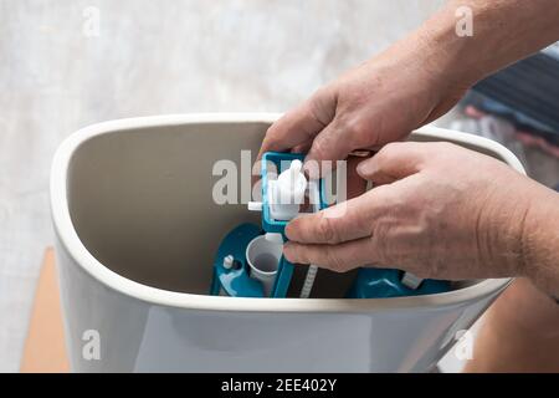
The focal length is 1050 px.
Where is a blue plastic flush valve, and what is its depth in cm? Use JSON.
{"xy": [265, 244], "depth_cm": 84.1}
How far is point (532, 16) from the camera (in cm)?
77.9
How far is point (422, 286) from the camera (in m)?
0.802
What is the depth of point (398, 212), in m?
0.713
